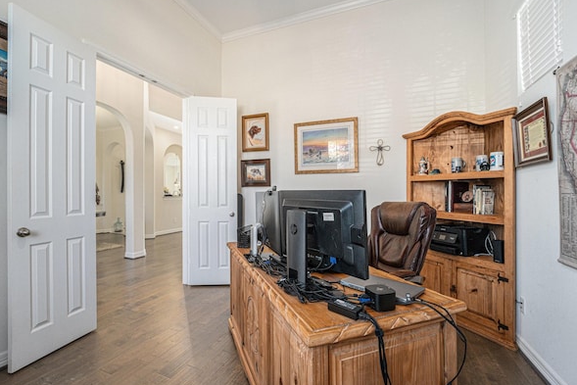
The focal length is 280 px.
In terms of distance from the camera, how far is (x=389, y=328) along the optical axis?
92cm

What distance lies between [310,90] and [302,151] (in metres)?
0.81

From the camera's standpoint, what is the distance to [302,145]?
3.68 metres

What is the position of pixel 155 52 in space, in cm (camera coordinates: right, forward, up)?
(-150, 308, 157)

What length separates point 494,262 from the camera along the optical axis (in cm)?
230

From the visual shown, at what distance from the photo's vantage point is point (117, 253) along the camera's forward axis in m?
5.26

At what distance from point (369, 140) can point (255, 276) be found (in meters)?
2.54

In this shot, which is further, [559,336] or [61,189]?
[61,189]

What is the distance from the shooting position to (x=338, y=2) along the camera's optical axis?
11.5ft

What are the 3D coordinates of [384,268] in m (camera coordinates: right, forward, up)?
(0.79, 2.30, -0.63)

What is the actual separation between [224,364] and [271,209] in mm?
1150

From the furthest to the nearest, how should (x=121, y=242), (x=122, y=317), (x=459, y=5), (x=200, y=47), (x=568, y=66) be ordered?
1. (x=121, y=242)
2. (x=200, y=47)
3. (x=459, y=5)
4. (x=122, y=317)
5. (x=568, y=66)

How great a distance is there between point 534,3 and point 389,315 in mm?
2517

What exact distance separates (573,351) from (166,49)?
432 cm

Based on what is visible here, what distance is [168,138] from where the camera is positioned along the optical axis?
315 inches

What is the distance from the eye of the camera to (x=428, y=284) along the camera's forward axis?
278cm

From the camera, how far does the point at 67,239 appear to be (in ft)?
6.80

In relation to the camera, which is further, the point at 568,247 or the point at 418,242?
the point at 418,242

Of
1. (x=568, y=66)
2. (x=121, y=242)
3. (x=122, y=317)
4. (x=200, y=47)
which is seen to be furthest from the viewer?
(x=121, y=242)

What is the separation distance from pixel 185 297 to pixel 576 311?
3.21m

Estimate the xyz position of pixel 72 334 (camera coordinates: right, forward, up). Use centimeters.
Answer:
(-170, 209, -112)

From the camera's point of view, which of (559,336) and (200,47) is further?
(200,47)

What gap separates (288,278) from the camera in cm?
126
